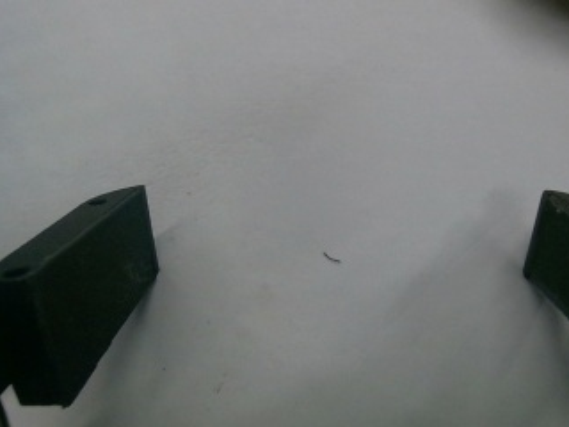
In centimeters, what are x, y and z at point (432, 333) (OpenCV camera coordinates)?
(3.5, 2.8, 8.8)

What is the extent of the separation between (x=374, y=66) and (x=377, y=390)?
0.318 ft

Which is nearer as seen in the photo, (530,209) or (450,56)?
(530,209)

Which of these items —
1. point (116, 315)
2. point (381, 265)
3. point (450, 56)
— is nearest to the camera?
point (116, 315)

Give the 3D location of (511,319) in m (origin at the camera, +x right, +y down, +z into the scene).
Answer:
(0.054, 0.025, 0.088)

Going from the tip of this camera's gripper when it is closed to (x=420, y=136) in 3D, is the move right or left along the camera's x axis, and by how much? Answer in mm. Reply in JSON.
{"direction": "right", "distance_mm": 21}

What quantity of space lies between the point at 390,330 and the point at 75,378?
0.063 metres

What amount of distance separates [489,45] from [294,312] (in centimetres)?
11.3

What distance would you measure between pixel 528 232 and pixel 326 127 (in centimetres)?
6.3

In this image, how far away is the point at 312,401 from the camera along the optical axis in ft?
0.273

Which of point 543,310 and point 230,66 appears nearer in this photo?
point 543,310

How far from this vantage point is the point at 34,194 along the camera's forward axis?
110 mm

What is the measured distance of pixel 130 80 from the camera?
0.126m

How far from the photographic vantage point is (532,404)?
0.261ft

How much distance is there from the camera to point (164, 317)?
93 millimetres

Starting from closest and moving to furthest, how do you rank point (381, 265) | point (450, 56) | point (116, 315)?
point (116, 315) < point (381, 265) < point (450, 56)

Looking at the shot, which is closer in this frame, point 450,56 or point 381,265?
point 381,265

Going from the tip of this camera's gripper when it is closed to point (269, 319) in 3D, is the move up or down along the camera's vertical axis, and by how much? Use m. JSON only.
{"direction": "down", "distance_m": 0.023}

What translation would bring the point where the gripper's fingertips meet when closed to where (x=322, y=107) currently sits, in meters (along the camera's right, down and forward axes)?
(-0.007, -0.035, 0.008)

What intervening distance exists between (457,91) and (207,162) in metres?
0.081

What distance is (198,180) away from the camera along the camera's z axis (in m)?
0.109

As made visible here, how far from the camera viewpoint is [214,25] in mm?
135

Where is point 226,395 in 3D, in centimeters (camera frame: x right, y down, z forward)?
(-1.2, 4.0, 8.5)

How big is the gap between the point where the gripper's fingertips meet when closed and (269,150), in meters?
0.031

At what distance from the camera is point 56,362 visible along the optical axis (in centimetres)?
6.0

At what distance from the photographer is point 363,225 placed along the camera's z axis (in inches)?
3.96

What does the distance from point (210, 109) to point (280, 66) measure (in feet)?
0.089
